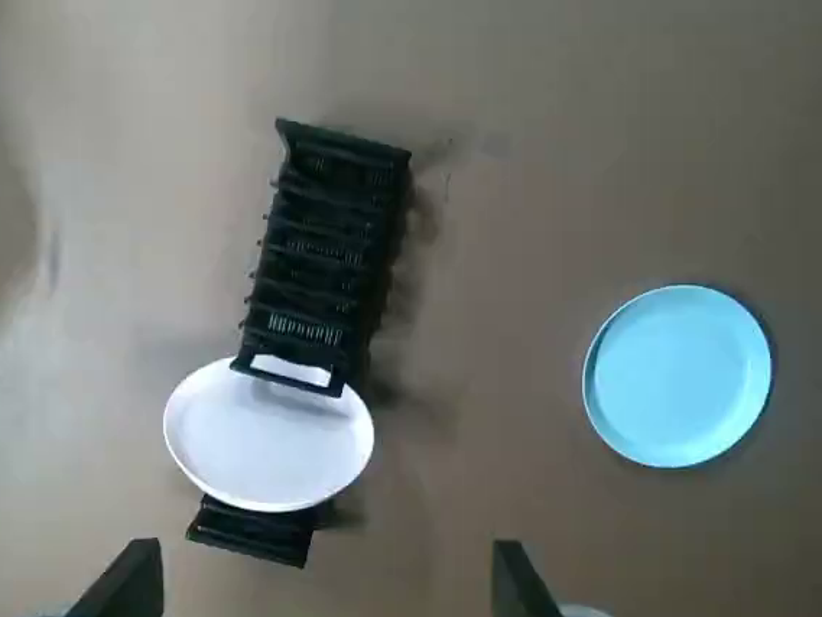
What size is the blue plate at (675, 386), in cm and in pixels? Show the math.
True size ≈ 18.5 cm
Edges: (608, 444), (744, 308)
Size in pixels = √((744 - 608)² + (444 - 308)²) = 192 px
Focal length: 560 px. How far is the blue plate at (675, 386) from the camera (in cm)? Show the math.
Depth = focal length · true size / size in pixels = 560 · 18.5 / 192 = 54.0 cm
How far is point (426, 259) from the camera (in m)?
0.56
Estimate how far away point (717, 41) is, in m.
0.52
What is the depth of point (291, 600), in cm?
62.6
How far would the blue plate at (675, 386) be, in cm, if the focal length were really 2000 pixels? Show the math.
Depth = focal length · true size / size in pixels = 2000 · 18.5 / 192 = 192.7 cm
